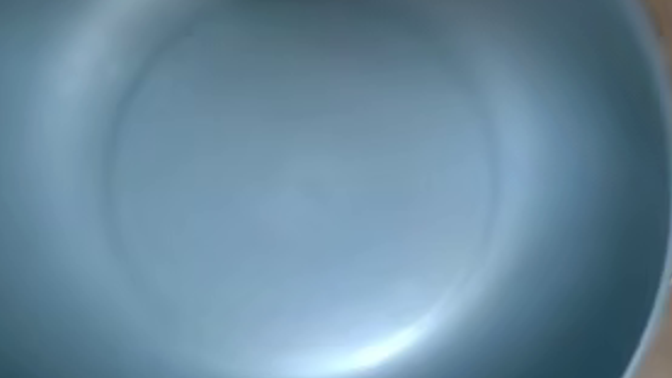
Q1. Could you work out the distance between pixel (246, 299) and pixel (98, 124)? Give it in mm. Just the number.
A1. 66

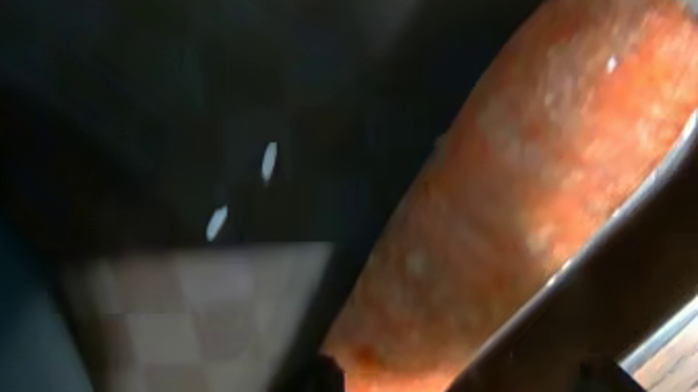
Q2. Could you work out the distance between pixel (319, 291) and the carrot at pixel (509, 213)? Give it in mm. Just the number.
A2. 50

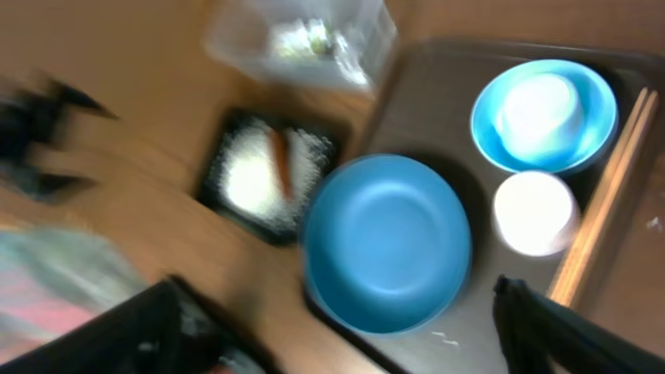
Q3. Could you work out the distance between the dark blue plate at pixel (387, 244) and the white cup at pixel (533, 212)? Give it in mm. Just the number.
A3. 179

